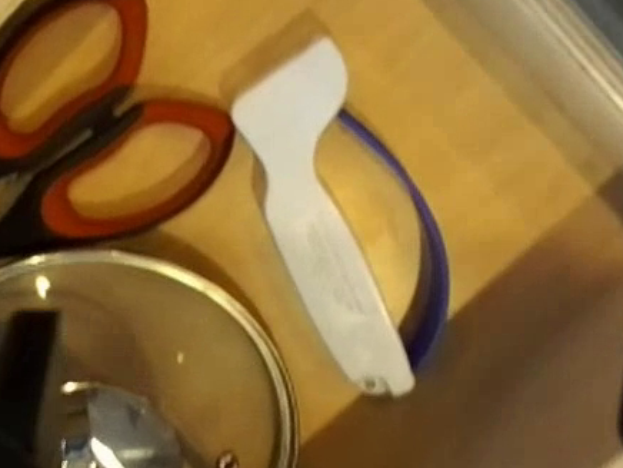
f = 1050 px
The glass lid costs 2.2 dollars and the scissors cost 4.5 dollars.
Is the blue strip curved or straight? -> curved
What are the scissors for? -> cutting things
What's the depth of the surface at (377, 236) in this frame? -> 42.8 cm
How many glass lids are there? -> one
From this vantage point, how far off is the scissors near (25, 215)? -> 41.0 cm
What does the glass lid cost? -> 2.2 dollars
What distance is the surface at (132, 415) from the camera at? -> 42.0 cm
